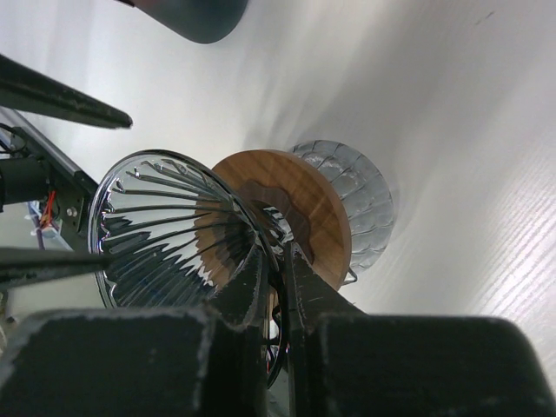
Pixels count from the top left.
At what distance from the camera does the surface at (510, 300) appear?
0.224 m
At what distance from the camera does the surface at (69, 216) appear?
0.481 m
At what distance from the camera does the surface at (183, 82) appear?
0.336 m
